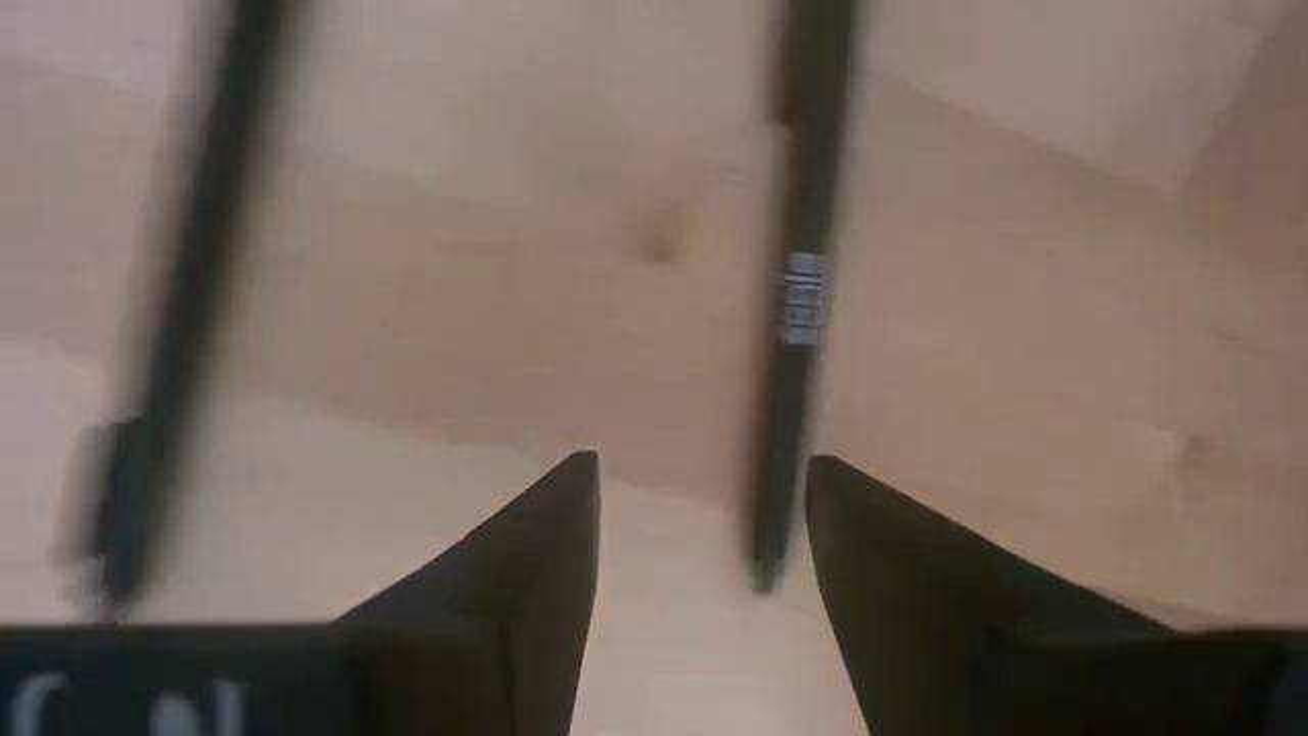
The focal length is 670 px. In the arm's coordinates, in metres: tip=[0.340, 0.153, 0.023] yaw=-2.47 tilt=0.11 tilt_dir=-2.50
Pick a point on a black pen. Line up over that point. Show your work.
Black pen: at (798, 287)
Spot straight below the gripper: (682, 394)
Error right in the picture: about 0.024 m
Error up in the picture: about 0.022 m
Picture right, in the arm's axes = (cos(yaw), sin(yaw)) = (cos(-2.47), sin(-2.47)) = (-0.783, -0.622)
Picture up, in the arm's axes = (-sin(yaw), cos(yaw)) = (0.622, -0.783)
Move = error right * picture right + error up * picture up = 0.024 * (-0.783, -0.622) + 0.022 * (0.622, -0.783) = (-0.005, -0.032) m
New position = tip + move = (0.340, 0.153) + (-0.005, -0.032) = (0.335, 0.121) m
Distance to move = sqrt((-0.005)^2 + (-0.032)^2) = 0.032 m
Already lined up (within 0.02 m)? 0.032 >= 0.02, so no
